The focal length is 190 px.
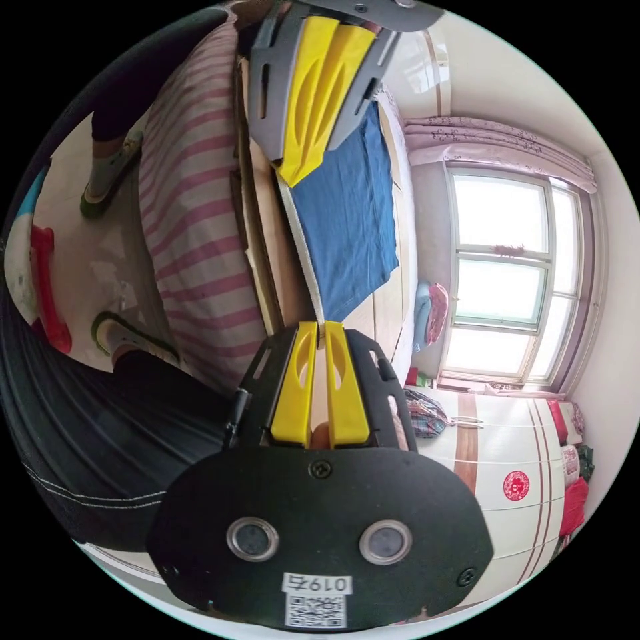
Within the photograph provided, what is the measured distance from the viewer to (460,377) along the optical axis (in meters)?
2.796

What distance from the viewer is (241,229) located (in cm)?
19.4

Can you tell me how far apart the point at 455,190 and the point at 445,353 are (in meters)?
2.624

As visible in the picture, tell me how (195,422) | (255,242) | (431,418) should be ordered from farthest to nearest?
(431,418)
(195,422)
(255,242)

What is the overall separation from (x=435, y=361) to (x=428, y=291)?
1453 mm

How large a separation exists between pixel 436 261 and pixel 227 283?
2985 millimetres

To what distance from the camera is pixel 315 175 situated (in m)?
0.244

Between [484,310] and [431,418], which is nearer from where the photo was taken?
[431,418]

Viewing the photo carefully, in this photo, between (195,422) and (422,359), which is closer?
(195,422)

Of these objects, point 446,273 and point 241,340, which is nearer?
point 241,340

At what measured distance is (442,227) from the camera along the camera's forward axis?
7.069 ft

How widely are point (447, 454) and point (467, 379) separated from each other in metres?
1.757

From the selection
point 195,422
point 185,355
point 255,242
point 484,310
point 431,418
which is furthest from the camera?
point 484,310

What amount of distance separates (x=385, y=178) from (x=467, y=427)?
284.7 cm

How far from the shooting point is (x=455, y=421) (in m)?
1.915

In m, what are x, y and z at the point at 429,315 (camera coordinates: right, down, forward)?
(1.381, -0.138, 2.123)

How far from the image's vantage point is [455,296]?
7.996 feet

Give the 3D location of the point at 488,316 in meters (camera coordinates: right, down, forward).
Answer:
(2.835, -0.172, 2.394)

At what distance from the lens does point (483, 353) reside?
8.514 ft

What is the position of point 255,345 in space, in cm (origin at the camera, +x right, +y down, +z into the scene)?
(-9.7, 2.8, 26.5)

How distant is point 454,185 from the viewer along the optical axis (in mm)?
1786

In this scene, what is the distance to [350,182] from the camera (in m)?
0.342

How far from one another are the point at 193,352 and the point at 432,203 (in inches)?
123.52
